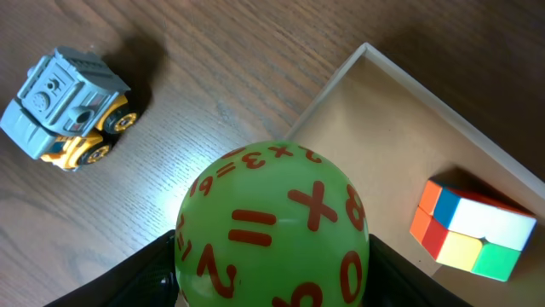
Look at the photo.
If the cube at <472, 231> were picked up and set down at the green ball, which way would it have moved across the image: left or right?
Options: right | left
left
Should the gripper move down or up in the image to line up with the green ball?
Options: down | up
up
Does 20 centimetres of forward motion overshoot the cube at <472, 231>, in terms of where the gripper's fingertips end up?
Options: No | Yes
Yes
